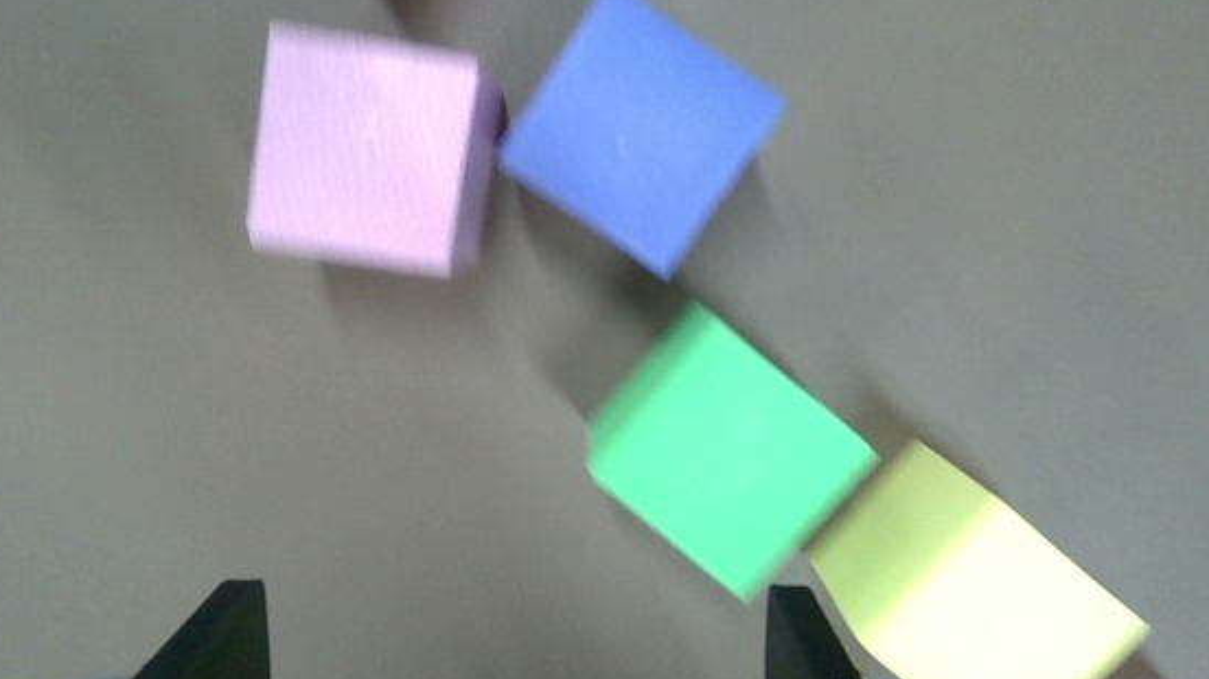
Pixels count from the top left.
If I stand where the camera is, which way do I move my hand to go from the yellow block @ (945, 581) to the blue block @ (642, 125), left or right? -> left
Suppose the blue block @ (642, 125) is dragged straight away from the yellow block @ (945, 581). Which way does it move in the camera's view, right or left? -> left
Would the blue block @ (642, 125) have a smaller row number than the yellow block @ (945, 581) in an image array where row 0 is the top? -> yes
